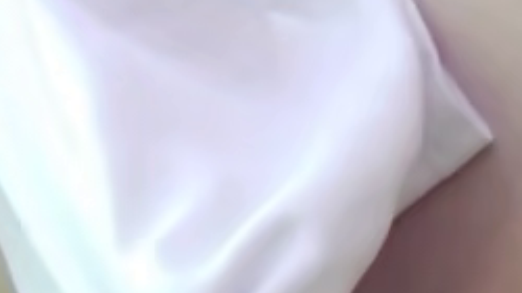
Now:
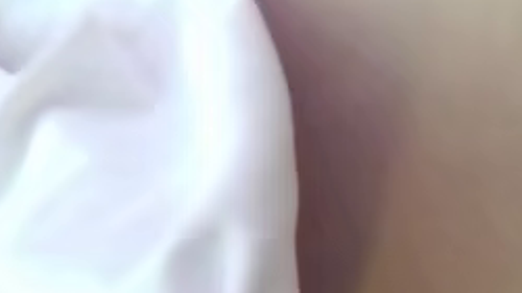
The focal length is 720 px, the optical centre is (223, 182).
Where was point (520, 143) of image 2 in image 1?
out of view
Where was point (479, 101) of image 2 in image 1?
out of view
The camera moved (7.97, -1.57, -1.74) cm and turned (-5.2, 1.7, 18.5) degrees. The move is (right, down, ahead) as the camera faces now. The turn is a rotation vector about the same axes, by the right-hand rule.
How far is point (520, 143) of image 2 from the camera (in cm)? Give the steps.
In image 1: out of view, so can't triangulate
Depth by eye ≈ 20.9 cm
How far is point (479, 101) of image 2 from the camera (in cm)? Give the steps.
In image 1: out of view, so can't triangulate
Depth by eye ≈ 21.8 cm
